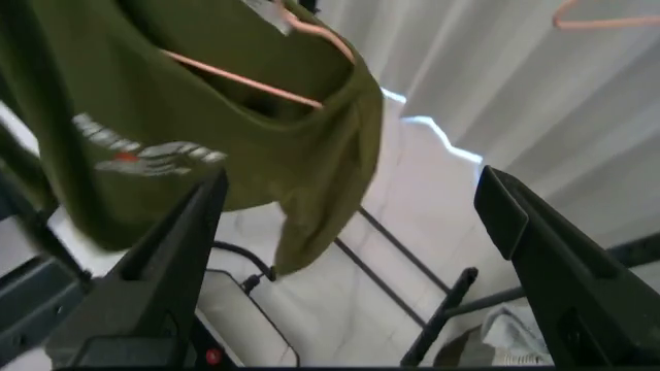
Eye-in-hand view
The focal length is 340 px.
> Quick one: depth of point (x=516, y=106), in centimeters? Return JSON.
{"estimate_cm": 108.8}
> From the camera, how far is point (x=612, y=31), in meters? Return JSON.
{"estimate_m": 0.816}
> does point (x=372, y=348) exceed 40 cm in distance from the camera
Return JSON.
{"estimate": true}
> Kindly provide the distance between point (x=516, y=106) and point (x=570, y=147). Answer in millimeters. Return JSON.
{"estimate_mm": 206}
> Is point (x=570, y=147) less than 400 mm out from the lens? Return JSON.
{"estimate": false}
